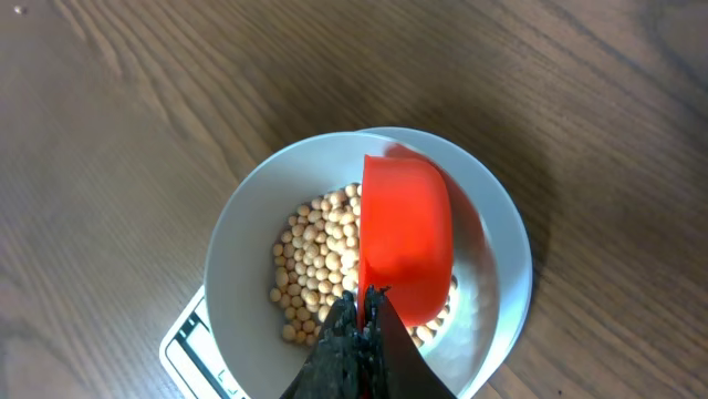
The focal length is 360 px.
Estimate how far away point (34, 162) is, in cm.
31.1
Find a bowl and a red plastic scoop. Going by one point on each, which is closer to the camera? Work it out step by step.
Bowl: pixel (315, 165), depth ≈ 17.2 cm
Red plastic scoop: pixel (406, 217), depth ≈ 11.1 cm
Compare the depths: 11.1 < 17.2
Closer: red plastic scoop
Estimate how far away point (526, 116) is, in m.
0.214
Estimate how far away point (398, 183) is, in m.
0.116
